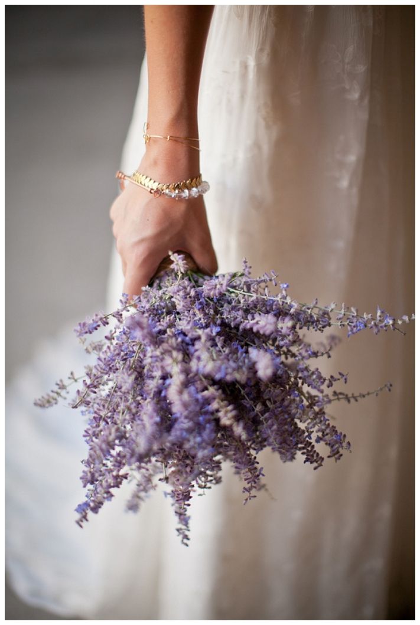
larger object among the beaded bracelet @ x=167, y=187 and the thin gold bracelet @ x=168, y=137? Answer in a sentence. Looking at the beaded bracelet @ x=167, y=187 and the thin gold bracelet @ x=168, y=137, the one that is larger in reality is the beaded bracelet.
